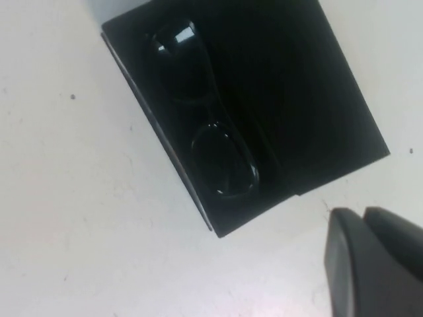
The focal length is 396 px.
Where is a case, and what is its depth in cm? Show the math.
Pixel: (297, 99)
Edges: (151, 126), (334, 35)
Size in pixels = sqrt((334 - 151)^2 + (126 - 35)^2) = 204 px
True size: about 13.9 cm
Distance = focal length * true size / size in pixels = 396 * 13.9 / 204 = 27.0 cm
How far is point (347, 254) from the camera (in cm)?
10.3
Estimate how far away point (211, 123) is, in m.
0.28
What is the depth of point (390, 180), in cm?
33.5
